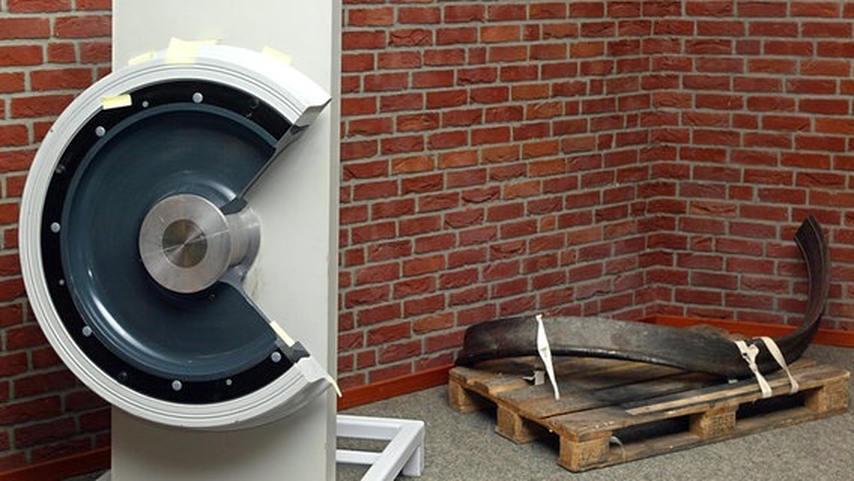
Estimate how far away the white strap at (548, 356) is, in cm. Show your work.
Edges: (535, 315), (556, 399)
Physical size: about 26.9 cm
Size in the image = sqrt((556 - 535)^2 + (399 - 315)^2) = 87 px
Focal length: about 1430 px
Distance = focal length * physical size / size in the image = 1430 * 26.9 / 87 = 442.1 cm
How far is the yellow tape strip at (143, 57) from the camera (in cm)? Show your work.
Edges: (127, 62), (156, 53)
Physical size: about 7.2 cm
Size in the image = sqrt((156 - 127)^2 + (62 - 53)^2) = 30 px
Distance = focal length * physical size / size in the image = 1430 * 7.2 / 30 = 343.2 cm
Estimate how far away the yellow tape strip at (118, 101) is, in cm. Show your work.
Edges: (100, 104), (132, 99)
Physical size: about 7.4 cm
Size in the image = sqrt((132 - 100)^2 + (104 - 99)^2) = 32 px
Distance = focal length * physical size / size in the image = 1430 * 7.4 / 32 = 330.7 cm
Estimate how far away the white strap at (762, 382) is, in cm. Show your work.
Edges: (742, 340), (771, 396)
Physical size: about 20.3 cm
Size in the image = sqrt((771 - 742)^2 + (396 - 340)^2) = 63 px
Distance = focal length * physical size / size in the image = 1430 * 20.3 / 63 = 460.8 cm
